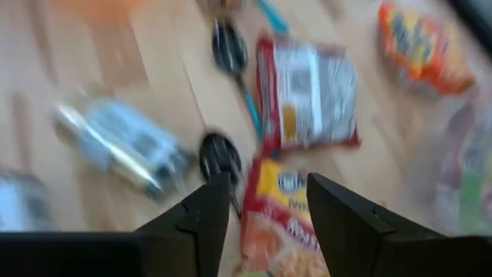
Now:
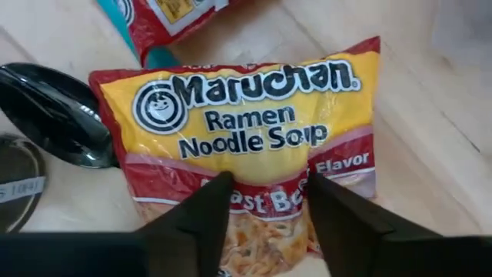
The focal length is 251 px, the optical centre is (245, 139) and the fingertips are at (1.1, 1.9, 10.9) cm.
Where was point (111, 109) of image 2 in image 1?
[261, 172]
